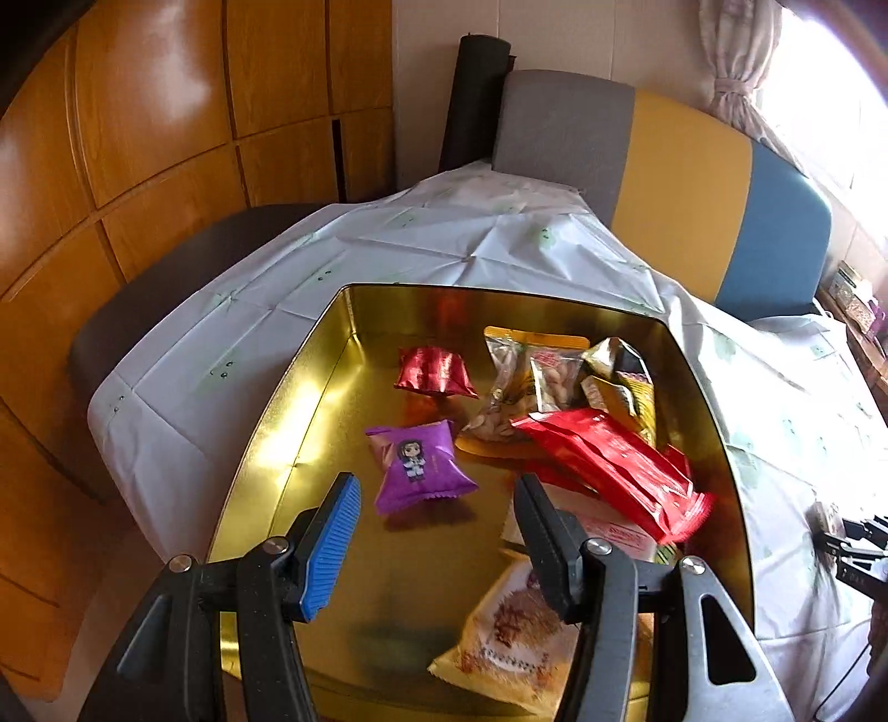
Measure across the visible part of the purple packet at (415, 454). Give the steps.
Actual size ≈ 4.2 cm
Edge pixels: (409, 427), (426, 498)
Apparent size = sqrt((426 - 409)^2 + (498 - 427)^2) = 73 px
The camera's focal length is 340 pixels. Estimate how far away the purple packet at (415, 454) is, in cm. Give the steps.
Distance = focal length * actual size / apparent size = 340 * 4.2 / 73 = 19.6 cm
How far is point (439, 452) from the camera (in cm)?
18.7
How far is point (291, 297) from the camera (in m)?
0.344
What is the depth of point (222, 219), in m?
0.591
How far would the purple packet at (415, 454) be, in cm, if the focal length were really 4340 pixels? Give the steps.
Distance = focal length * actual size / apparent size = 4340 * 4.2 / 73 = 249.7 cm
